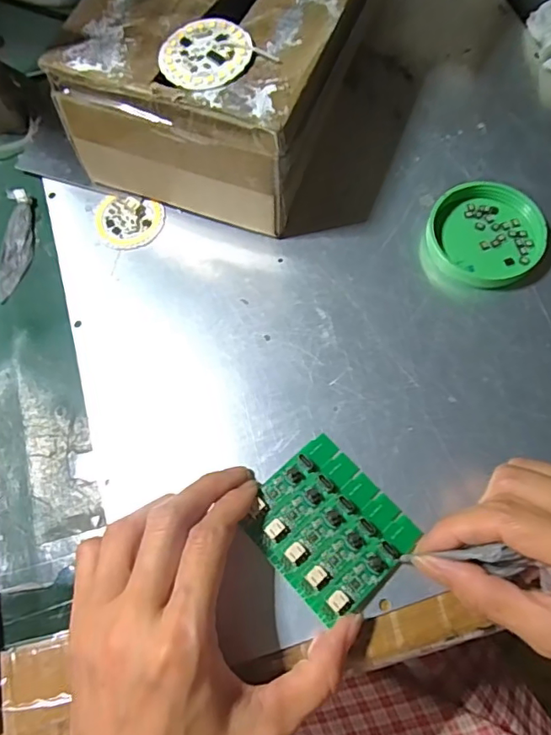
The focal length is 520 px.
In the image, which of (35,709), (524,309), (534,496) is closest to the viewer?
(534,496)

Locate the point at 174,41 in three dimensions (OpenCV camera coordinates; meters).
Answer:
(-0.050, -0.160, 0.256)

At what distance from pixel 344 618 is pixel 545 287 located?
210 mm

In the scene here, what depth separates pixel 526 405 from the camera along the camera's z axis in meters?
0.275

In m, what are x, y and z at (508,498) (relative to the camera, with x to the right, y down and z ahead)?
(0.097, 0.054, 0.216)

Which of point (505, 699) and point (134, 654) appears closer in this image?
point (134, 654)

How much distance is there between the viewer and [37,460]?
0.279m

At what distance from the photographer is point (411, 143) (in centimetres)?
33.5

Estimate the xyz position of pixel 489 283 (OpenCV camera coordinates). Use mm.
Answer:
(122, -48, 297)

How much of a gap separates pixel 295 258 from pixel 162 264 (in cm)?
8.1

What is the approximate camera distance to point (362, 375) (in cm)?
28.3

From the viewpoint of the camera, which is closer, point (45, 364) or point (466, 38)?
point (45, 364)

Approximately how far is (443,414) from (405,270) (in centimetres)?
8.7

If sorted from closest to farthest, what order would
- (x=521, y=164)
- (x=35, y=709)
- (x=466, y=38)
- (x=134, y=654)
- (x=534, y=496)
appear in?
1. (x=134, y=654)
2. (x=534, y=496)
3. (x=35, y=709)
4. (x=521, y=164)
5. (x=466, y=38)

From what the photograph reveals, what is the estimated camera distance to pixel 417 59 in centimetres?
35.6

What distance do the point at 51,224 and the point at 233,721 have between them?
0.291 metres

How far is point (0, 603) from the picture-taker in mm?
254

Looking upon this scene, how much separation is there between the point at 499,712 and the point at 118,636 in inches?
11.66

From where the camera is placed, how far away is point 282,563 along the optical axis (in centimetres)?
24.5

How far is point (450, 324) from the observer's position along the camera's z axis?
0.291 metres

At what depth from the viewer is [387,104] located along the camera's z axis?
0.346 meters

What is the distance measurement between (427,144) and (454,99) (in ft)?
0.140

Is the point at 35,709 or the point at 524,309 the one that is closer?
the point at 35,709
